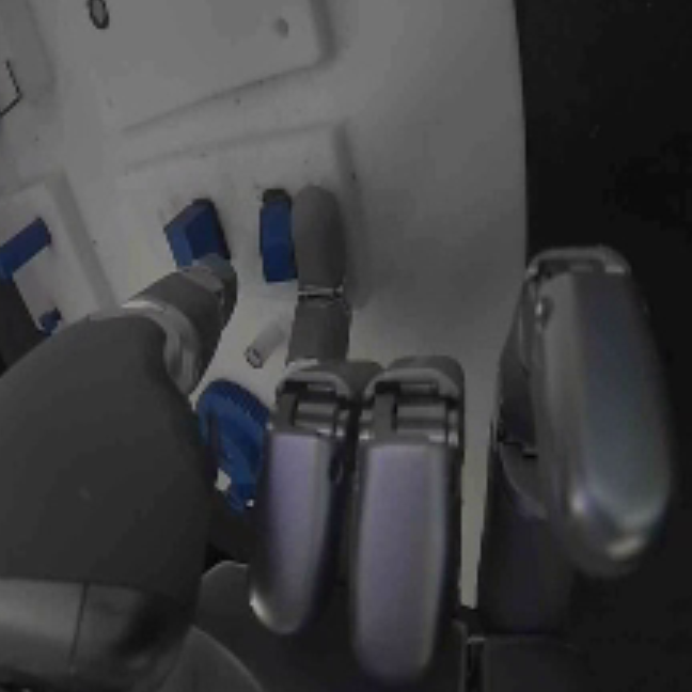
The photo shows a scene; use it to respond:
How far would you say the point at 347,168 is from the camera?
134 millimetres

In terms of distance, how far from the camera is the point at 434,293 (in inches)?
5.84

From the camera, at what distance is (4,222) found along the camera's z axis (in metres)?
0.256

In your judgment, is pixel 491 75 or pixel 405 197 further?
pixel 405 197

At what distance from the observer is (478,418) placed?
6.53 inches

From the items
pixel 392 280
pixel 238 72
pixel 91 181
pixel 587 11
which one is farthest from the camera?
pixel 91 181

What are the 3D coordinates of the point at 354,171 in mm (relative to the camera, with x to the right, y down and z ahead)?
(4, -44, 137)

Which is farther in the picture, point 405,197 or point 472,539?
point 472,539

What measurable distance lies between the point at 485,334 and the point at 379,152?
59mm

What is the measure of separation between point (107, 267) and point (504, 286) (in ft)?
0.720

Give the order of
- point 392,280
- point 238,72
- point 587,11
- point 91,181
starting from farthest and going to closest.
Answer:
point 91,181
point 392,280
point 238,72
point 587,11

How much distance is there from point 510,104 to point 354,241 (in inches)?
2.35

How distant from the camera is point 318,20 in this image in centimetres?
11.0

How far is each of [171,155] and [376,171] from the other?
0.091 m

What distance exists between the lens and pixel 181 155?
0.165m

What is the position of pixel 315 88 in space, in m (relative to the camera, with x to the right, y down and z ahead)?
(-0.007, -0.064, 0.128)

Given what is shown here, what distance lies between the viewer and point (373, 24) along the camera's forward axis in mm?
110

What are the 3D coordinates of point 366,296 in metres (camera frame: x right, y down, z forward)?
(0.007, -0.014, 0.156)

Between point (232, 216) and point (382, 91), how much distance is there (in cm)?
6.9

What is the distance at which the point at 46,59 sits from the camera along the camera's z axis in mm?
169

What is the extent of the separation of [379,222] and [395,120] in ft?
0.095

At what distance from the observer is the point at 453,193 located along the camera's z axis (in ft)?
0.418

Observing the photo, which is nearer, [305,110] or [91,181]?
[305,110]
